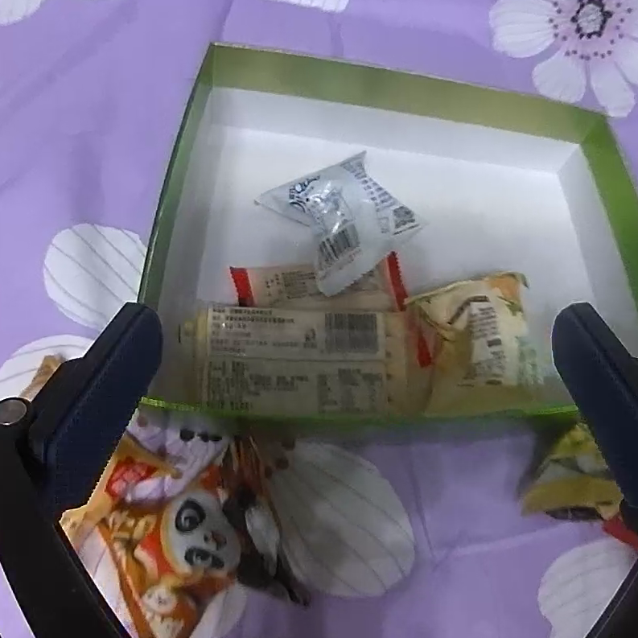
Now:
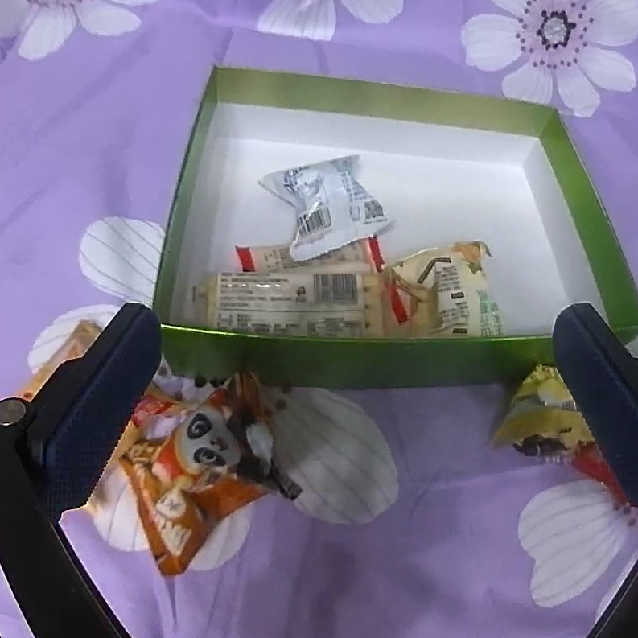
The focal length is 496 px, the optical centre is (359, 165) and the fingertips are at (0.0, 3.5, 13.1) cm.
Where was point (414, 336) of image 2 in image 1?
[440, 386]
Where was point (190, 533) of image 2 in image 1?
[182, 623]
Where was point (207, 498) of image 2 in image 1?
[201, 584]
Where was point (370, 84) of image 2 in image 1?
[392, 73]
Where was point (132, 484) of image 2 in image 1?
[112, 558]
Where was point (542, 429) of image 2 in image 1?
[578, 499]
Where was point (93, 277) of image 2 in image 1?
[59, 300]
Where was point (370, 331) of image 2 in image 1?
[391, 384]
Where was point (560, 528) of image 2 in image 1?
[585, 588]
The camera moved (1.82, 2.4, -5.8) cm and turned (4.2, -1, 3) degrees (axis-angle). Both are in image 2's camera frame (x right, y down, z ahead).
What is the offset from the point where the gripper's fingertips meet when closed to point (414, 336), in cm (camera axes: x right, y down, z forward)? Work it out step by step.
Match in image 1: (440, 386)
Lens distortion: too large to triangulate
Depth by eye ≈ 28.0 cm
Right of the camera ≈ 3.3 cm
Down from the camera ≈ 10.1 cm
Offset = (right, down, depth) - fingertips = (3.3, 10.1, 28.0) - (0.0, 3.5, 13.1) = (3.3, 6.6, 14.9) cm
Would closing now pinch that exact spot? no
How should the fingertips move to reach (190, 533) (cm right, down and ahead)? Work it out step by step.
Match in image 1: (182, 623)
Lens distortion: too large to triangulate
Depth by eye ≈ 16.4 cm
Right of the camera ≈ -7.4 cm
Down from the camera ≈ 16.1 cm
Offset = (right, down, depth) - fingertips = (-7.4, 16.1, 16.4) - (0.0, 3.5, 13.1) = (-7.4, 12.6, 3.3) cm
Would closing now pinch that exact spot? no
